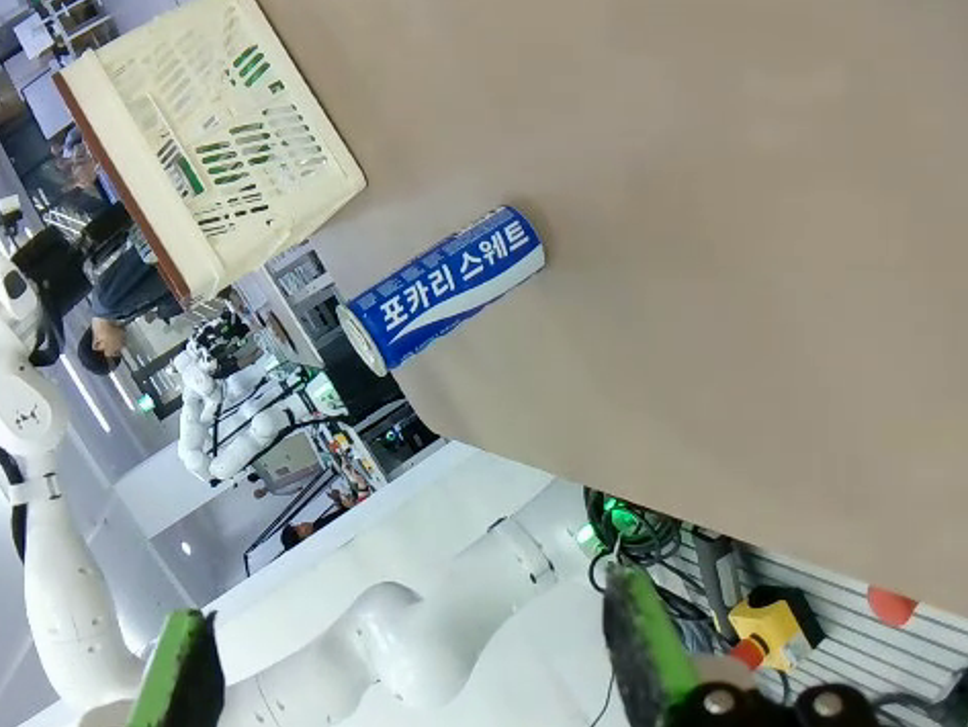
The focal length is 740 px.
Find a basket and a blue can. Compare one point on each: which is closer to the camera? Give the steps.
Basket: at (226, 160), depth ≈ 63.7 cm
Blue can: at (481, 263), depth ≈ 45.7 cm
Compare the depths: 45.7 < 63.7
Answer: blue can
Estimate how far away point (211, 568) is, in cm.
744.2
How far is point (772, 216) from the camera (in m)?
0.280
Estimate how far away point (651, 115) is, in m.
0.308
